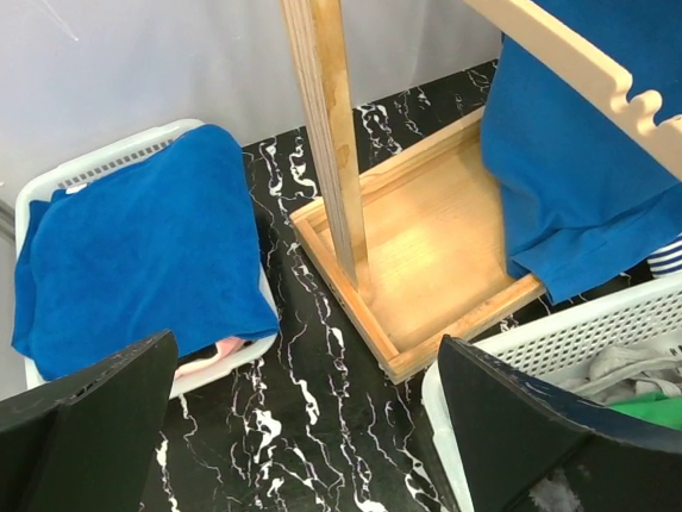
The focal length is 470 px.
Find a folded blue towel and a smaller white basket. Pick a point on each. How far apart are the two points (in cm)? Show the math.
Folded blue towel: at (133, 247), depth ≈ 50.7 cm
Smaller white basket: at (62, 175), depth ≈ 59.7 cm
Offset in the image plane ≈ 16.3 cm
Depth offset = 59.7 - 50.7 = 9.0 cm
Straight-line distance = sqrt(offset in the image plane^2 + depth offset^2) = sqrt(16.3^2 + 9.0^2) = 18.6 cm
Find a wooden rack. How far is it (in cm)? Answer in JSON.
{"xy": [329, 129], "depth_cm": 29.0}
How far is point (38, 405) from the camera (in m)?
0.085
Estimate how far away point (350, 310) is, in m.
0.518
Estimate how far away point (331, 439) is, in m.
0.503
